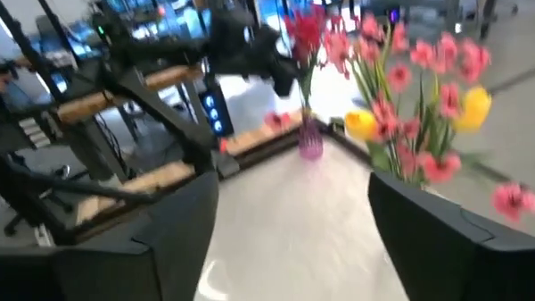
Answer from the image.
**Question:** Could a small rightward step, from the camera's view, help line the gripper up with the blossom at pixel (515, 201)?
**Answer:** Yes.

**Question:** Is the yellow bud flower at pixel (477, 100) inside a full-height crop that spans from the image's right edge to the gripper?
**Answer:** Yes.

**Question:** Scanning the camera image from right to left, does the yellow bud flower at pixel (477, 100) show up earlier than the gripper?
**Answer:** Yes.

